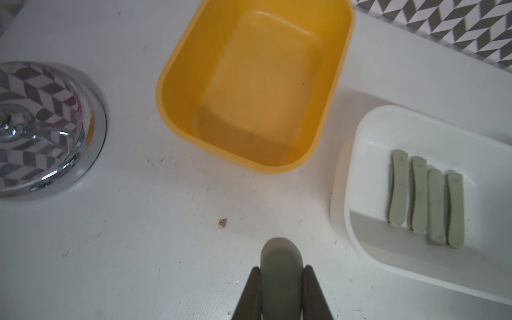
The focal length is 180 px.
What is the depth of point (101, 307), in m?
0.19
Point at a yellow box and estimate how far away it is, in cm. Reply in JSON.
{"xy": [248, 80], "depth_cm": 25.4}
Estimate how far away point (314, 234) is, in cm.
23.0
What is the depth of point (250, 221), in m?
0.23
